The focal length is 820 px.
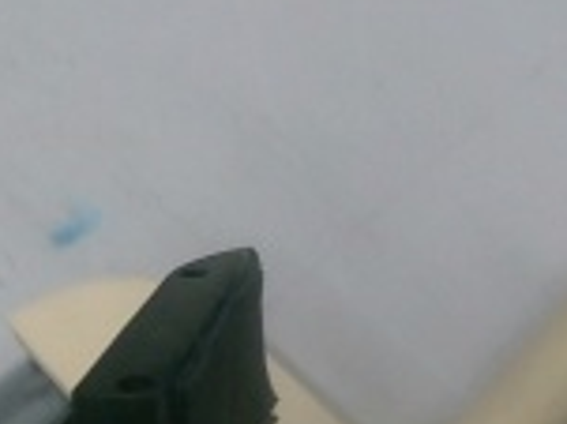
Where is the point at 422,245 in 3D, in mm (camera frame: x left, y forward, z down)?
(-33, 190, 8)

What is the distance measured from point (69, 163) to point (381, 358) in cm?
8.9

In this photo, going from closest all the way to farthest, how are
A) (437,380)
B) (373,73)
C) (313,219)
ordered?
(437,380), (313,219), (373,73)

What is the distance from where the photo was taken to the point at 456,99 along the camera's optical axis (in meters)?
0.215

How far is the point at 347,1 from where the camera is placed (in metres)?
0.237

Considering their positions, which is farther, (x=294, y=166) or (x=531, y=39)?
(x=531, y=39)

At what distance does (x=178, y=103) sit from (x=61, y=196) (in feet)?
0.124

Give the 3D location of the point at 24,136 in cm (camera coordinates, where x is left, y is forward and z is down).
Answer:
(6.1, 21.1, -1.7)

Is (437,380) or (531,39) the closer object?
(437,380)

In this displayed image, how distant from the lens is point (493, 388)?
167 mm

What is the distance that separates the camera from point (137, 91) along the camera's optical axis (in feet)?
0.718

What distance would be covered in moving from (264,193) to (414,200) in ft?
0.118

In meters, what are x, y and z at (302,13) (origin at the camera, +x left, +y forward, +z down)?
(-0.006, 0.235, -0.055)

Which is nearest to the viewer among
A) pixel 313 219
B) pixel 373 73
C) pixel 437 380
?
pixel 437 380

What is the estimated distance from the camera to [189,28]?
23.1 cm

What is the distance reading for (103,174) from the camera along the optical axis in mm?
204

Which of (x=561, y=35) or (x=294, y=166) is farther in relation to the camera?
(x=561, y=35)

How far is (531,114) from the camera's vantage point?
212mm

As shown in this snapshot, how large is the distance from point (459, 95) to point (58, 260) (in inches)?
4.26

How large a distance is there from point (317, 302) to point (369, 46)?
8.1cm

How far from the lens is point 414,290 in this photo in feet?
0.600

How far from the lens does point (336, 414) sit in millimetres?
167

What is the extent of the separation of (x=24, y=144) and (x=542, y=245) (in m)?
0.127
